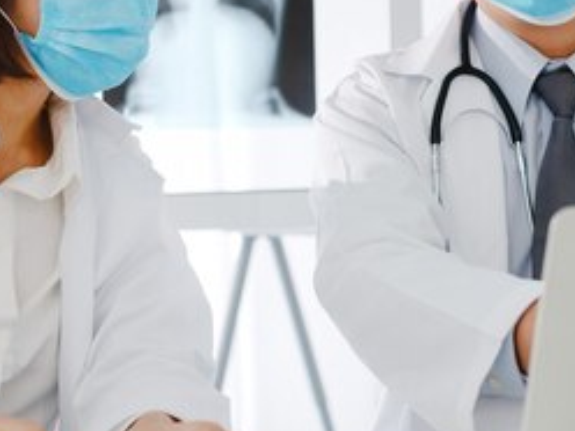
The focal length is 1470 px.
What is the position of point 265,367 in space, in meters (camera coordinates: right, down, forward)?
(-0.05, 0.34, 3.31)

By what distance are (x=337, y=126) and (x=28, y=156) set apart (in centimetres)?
34

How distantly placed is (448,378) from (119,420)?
1.02 ft

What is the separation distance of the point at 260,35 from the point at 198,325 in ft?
4.57

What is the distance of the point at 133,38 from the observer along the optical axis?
161cm

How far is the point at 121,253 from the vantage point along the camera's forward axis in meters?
1.56

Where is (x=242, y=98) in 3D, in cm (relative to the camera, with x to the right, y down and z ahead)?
(-9, -23, 289)

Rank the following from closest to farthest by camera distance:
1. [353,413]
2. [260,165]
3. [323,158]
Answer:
[323,158]
[260,165]
[353,413]

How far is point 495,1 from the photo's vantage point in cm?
167

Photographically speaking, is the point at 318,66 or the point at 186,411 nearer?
the point at 186,411

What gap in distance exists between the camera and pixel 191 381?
1.46m

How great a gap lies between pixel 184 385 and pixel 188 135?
148cm

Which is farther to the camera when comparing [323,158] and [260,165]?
[260,165]

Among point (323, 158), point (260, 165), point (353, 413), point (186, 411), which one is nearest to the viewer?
point (186, 411)

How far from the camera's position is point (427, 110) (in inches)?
63.7

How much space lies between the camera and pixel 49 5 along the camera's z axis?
1.54 m

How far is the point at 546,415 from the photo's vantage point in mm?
823

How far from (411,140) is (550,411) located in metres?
0.81

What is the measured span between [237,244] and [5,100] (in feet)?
4.98

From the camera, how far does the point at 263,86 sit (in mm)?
2889

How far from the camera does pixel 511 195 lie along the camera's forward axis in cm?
159

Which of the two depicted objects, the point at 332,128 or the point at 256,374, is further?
the point at 256,374

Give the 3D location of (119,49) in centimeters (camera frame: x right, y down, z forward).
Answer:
(-18, -18, 160)
